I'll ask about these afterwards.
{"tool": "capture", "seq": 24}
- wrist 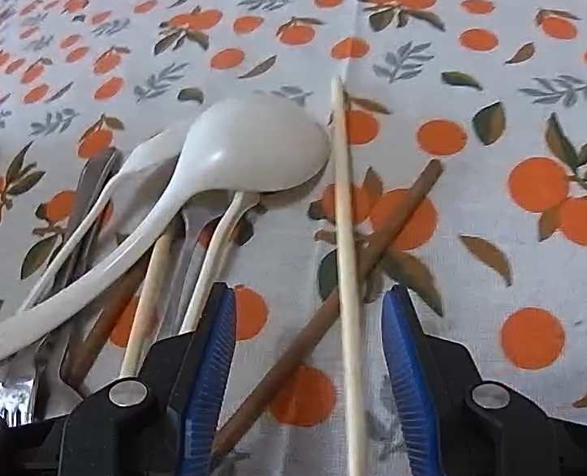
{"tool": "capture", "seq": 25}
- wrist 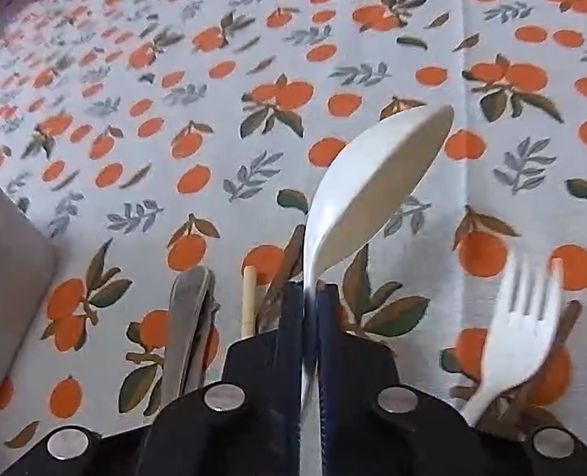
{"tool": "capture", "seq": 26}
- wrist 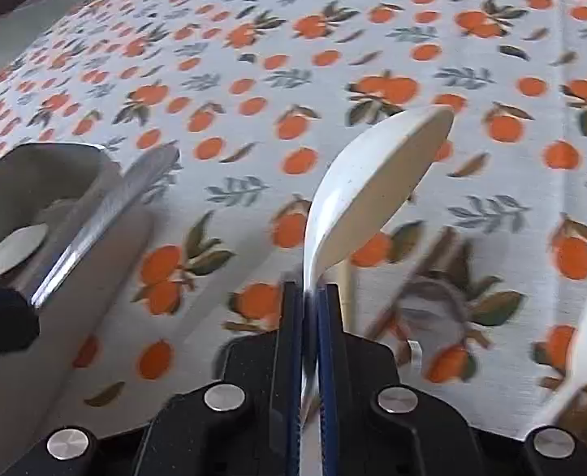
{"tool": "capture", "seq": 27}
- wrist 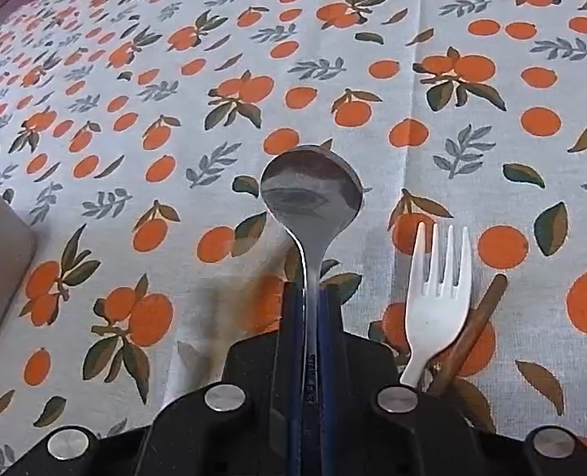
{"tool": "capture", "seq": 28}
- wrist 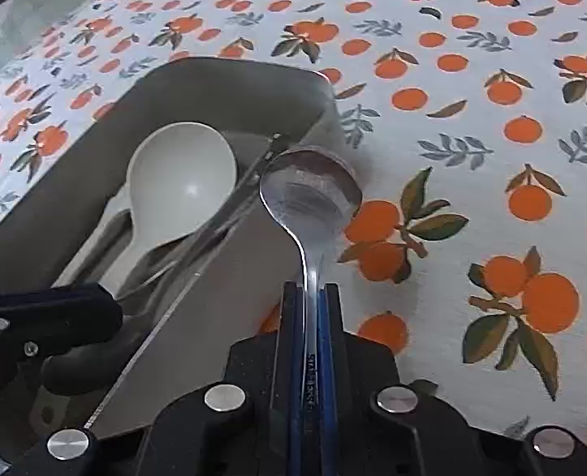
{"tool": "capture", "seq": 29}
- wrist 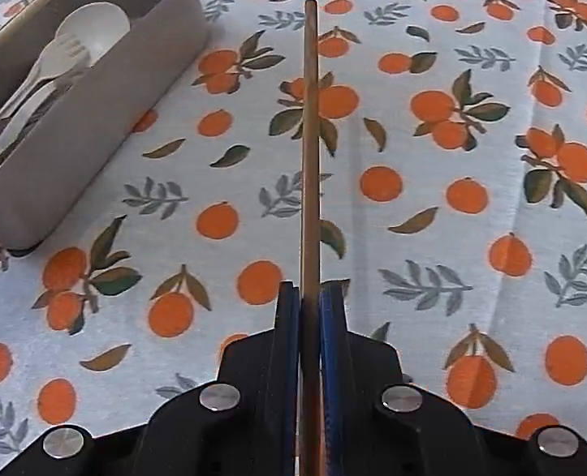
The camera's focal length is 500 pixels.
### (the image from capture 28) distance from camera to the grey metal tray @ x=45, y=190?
~23.0 centimetres

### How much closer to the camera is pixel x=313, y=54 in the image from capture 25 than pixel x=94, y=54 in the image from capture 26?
19.8 centimetres

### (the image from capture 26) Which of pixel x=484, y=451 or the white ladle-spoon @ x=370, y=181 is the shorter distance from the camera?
Pixel x=484, y=451

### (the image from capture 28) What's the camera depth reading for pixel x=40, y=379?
~21.4 centimetres

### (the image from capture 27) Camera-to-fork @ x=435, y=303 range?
~18.2 centimetres

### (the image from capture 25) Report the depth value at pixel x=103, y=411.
~19.9 centimetres

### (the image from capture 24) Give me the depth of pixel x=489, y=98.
~20.5 centimetres

